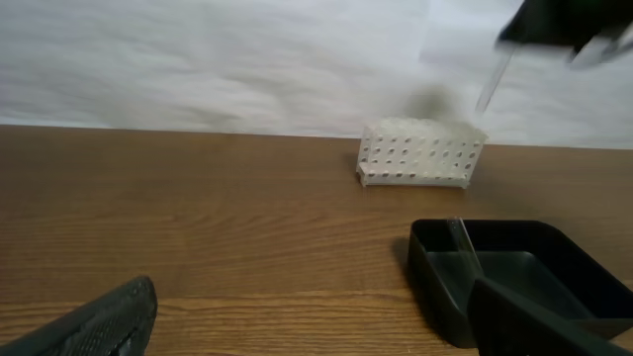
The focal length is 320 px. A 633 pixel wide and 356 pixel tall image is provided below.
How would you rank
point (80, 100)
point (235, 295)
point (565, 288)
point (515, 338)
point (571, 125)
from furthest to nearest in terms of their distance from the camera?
point (571, 125) → point (80, 100) → point (565, 288) → point (235, 295) → point (515, 338)

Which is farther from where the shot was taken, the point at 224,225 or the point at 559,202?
the point at 559,202

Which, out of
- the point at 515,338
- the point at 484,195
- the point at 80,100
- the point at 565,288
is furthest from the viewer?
the point at 80,100

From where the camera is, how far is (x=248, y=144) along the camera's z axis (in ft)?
1.939

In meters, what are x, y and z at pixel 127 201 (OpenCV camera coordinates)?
(-0.235, 0.029, 0.411)

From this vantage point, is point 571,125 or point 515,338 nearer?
point 515,338

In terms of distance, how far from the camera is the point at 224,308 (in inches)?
11.36

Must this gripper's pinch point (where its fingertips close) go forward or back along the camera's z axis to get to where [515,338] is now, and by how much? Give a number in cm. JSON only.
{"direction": "back", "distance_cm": 2.5}

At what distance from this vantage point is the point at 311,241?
378 millimetres

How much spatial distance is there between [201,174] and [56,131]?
309 mm

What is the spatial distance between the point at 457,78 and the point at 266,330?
0.580 m

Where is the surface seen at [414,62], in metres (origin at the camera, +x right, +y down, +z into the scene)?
(0.197, -0.218, 0.598)

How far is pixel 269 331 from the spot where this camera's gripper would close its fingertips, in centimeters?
20.2

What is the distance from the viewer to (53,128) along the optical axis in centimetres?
57.7

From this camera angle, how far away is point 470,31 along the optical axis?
0.580 meters

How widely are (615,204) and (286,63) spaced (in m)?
0.603

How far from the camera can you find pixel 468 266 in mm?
361

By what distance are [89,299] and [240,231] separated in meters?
0.157

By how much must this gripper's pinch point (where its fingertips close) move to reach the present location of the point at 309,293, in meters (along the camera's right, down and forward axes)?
(-0.001, 0.076, 0.215)

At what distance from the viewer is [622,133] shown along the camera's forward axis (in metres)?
0.737

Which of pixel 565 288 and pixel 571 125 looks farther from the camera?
pixel 571 125

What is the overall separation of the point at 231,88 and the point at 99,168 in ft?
0.831

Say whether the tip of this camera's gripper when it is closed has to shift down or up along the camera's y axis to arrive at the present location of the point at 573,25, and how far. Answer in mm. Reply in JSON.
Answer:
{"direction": "up", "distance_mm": 183}

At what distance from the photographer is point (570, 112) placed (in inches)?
27.26

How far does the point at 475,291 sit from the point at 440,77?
0.611 meters

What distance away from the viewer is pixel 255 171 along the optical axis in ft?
1.669

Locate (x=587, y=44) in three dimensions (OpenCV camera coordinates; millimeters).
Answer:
(264, -128, 301)
